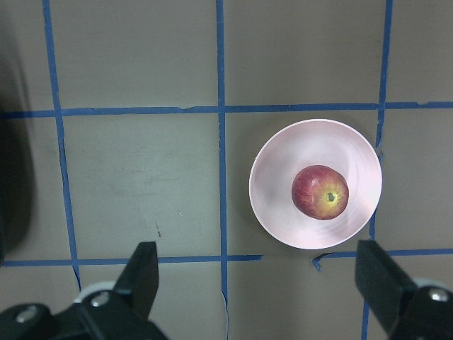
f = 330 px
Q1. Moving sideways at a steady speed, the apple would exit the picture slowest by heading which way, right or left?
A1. Left

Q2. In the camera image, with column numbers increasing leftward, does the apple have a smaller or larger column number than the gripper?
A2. Smaller

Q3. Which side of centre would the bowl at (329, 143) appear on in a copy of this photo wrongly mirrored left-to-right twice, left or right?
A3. Right

